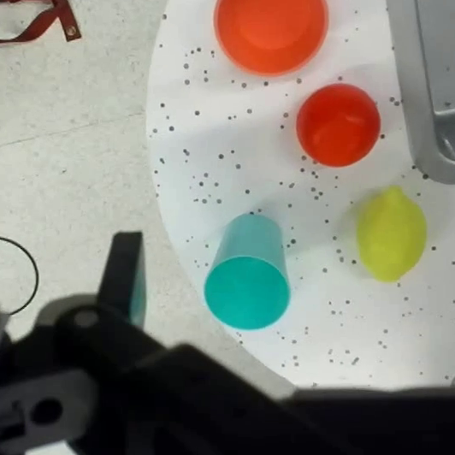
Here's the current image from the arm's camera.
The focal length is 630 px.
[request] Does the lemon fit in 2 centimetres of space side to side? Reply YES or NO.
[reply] NO.
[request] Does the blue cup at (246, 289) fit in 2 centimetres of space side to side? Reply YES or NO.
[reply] NO.
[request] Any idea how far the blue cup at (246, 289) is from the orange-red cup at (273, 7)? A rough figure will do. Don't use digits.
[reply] Fifteen centimetres.
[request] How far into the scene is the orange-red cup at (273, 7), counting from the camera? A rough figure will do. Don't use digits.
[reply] Thirty-two centimetres.
